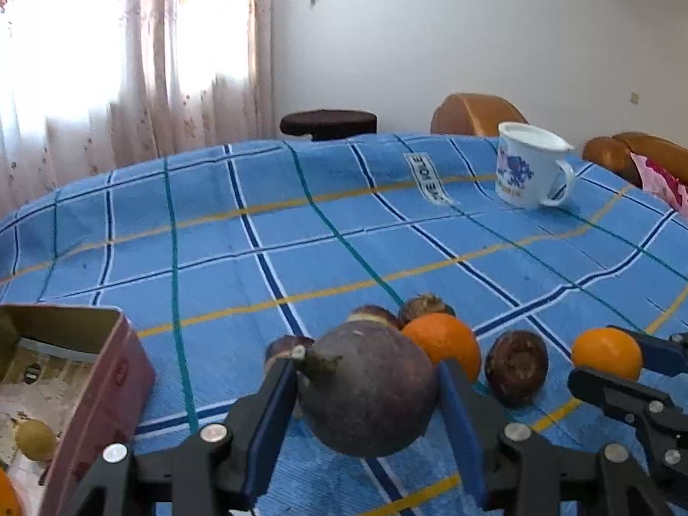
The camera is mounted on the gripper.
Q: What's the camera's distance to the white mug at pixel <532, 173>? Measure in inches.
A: about 15.1 inches
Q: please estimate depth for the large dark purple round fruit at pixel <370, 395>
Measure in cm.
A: about 9.9 centimetres
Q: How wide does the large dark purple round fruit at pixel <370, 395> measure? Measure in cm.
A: about 4.5 centimetres
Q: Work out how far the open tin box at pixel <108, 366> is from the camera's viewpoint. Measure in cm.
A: about 13.3 centimetres
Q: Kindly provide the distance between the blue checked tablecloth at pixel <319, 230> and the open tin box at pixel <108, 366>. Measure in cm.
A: about 23.4 centimetres
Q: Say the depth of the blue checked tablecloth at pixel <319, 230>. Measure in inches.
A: about 13.1 inches
